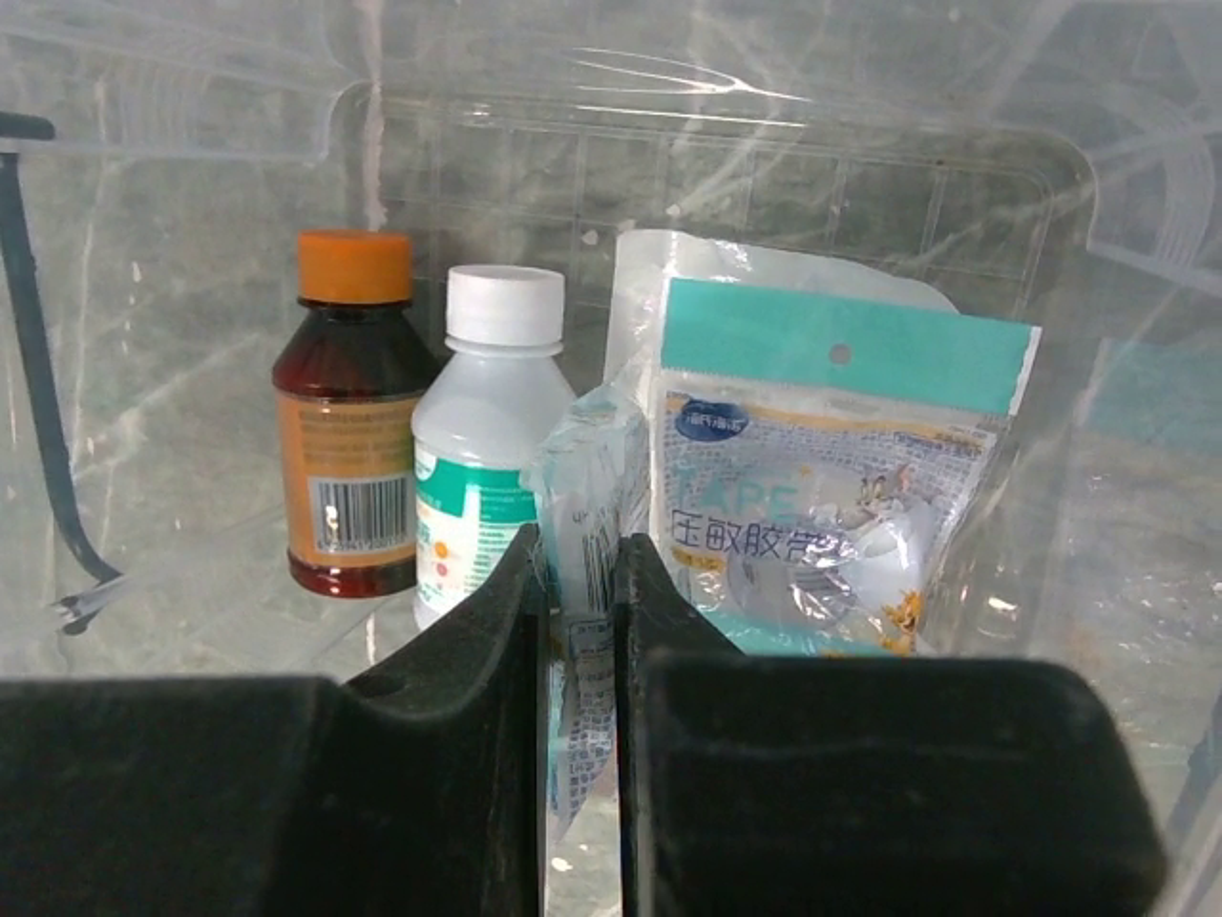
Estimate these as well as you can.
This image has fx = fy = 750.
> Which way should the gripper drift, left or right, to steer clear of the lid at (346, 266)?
right
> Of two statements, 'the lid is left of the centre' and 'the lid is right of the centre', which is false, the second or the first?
the second
